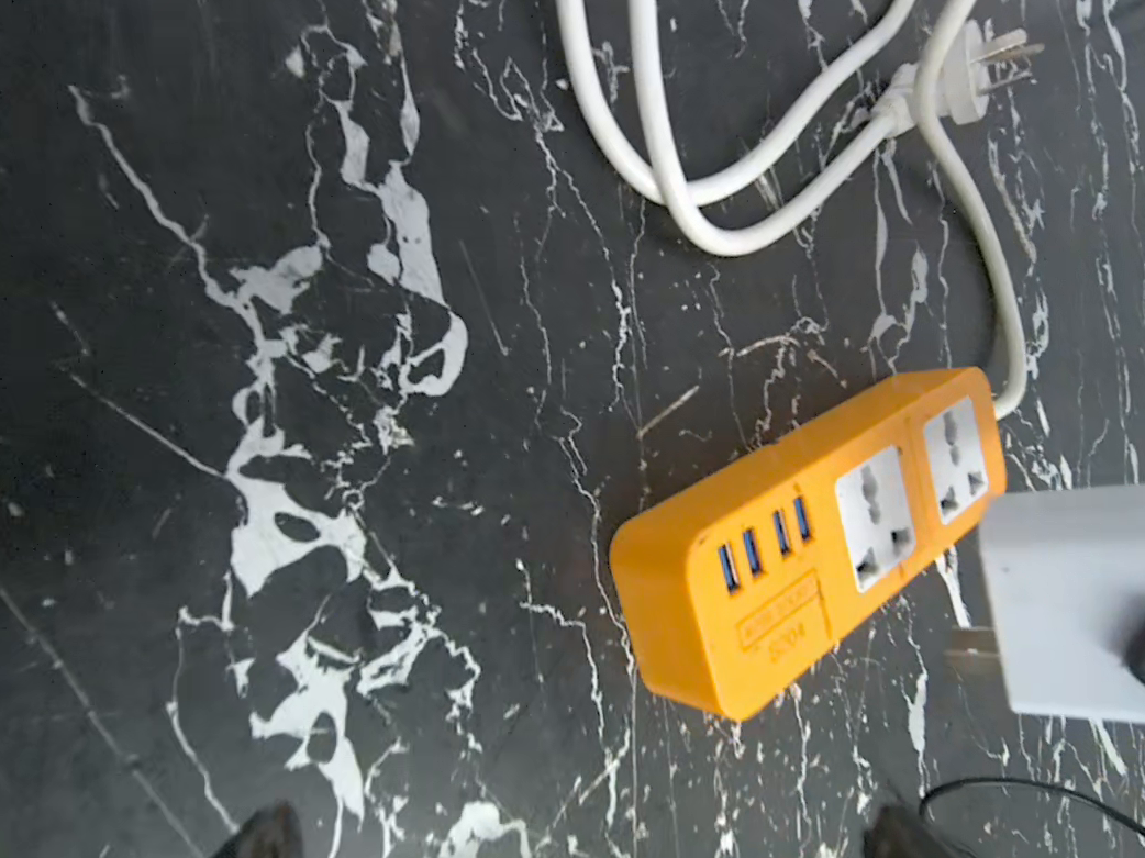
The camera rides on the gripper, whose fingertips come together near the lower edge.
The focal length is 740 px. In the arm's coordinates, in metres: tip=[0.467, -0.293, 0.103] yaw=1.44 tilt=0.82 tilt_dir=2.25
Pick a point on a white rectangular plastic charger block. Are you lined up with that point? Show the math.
White rectangular plastic charger block: pixel (1096, 558)
Going straight down, the gripper lands at: (360, 706)
Gap right in the picture ≈ 0.133 m
Gap up in the picture ≈ 0.030 m
Picture right, in the arm's axes = (cos(yaw), sin(yaw)) = (cos(1.44), sin(1.44)) = (0.130, 0.991)
Picture up, in the arm's axes = (-sin(yaw), cos(yaw)) = (-0.991, 0.130)
Move = gap right × picture right + gap up × picture up = 0.133 × (0.130, 0.991) + 0.030 × (-0.991, 0.130) = (-0.012, 0.136) m
Goal = tip + move = (0.467, -0.293) + (-0.012, 0.136) = (0.455, -0.157) m
Distance to move = √((-0.012)² + 0.136²) = 0.137 m
Lined up (within 0.02 m)? 0.137 ≥ 0.02, so no
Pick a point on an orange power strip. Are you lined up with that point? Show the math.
Orange power strip: pixel (766, 558)
Going straight down, the gripper lands at: (360, 706)
Gap right in the picture ≈ 0.095 m
Gap up in the picture ≈ 0.028 m
Picture right, in the arm's axes = (cos(yaw), sin(yaw)) = (cos(1.44), sin(1.44)) = (0.130, 0.991)
Picture up, in the arm's axes = (-sin(yaw), cos(yaw)) = (-0.991, 0.130)
Move = gap right × picture right + gap up × picture up = 0.095 × (0.130, 0.991) + 0.028 × (-0.991, 0.130) = (-0.015, 0.098) m
Goal = tip + move = (0.467, -0.293) + (-0.015, 0.098) = (0.452, -0.195) m
Distance to move = √((-0.015)² + 0.098²) = 0.099 m
Lined up (within 0.02 m)? 0.099 ≥ 0.02, so no
